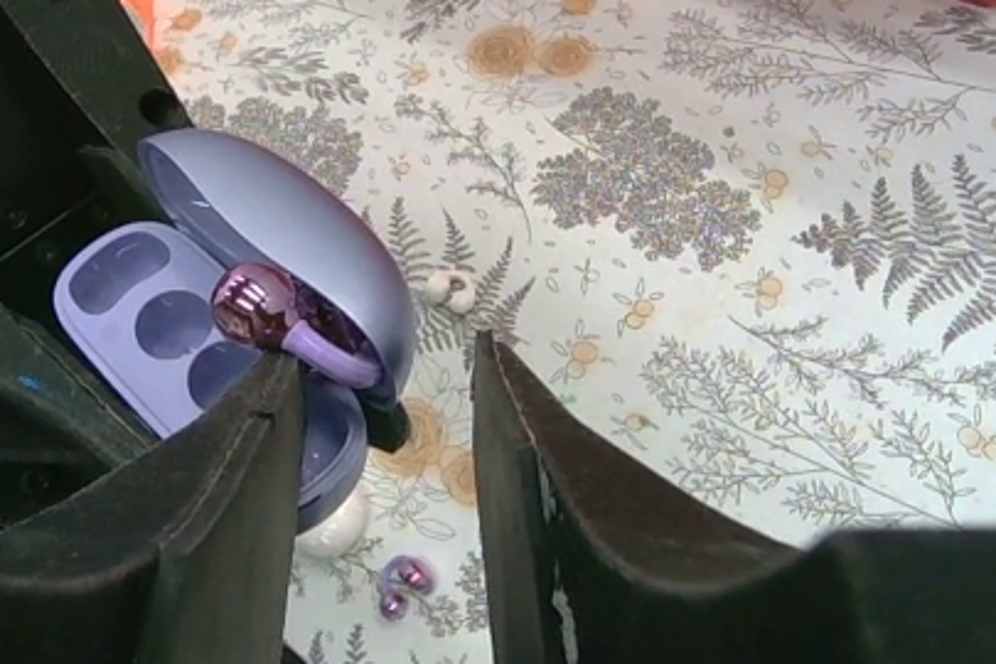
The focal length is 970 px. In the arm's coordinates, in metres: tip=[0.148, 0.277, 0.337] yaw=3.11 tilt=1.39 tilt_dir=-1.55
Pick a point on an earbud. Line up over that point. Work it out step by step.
Earbud: at (261, 306)
Going straight down, the gripper lands at: (387, 366)
Gap right in the picture: about -0.014 m
Gap up in the picture: about 0.005 m
Picture right, in the arm's axes = (cos(yaw), sin(yaw)) = (cos(3.11), sin(3.11)) = (-1.000, 0.032)
Picture up, in the arm's axes = (-sin(yaw), cos(yaw)) = (-0.032, -1.000)
Move = gap right * picture right + gap up * picture up = -0.014 * (-1.000, 0.032) + 0.005 * (-0.032, -1.000) = (0.014, -0.005) m
Goal = tip + move = (0.148, 0.277) + (0.014, -0.005) = (0.162, 0.272) m
Distance to move = sqrt(0.014^2 + (-0.005)^2) = 0.015 m
Lined up before the move (within 0.02 m)? 0.015 < 0.02, so yes
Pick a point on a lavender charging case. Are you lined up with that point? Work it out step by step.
Lavender charging case: at (131, 298)
Going straight down, the gripper lands at: (387, 366)
Gap right in the picture: about -0.046 m
Gap up in the picture: about 0.017 m
Picture right, in the arm's axes = (cos(yaw), sin(yaw)) = (cos(3.11), sin(3.11)) = (-1.000, 0.032)
Picture up, in the arm's axes = (-sin(yaw), cos(yaw)) = (-0.032, -1.000)
Move = gap right * picture right + gap up * picture up = -0.046 * (-1.000, 0.032) + 0.017 * (-0.032, -1.000) = (0.045, -0.018) m
Goal = tip + move = (0.148, 0.277) + (0.045, -0.018) = (0.193, 0.259) m
Distance to move = sqrt(0.045^2 + (-0.018)^2) = 0.048 m
Lined up (within 0.02 m)? 0.048 >= 0.02, so no
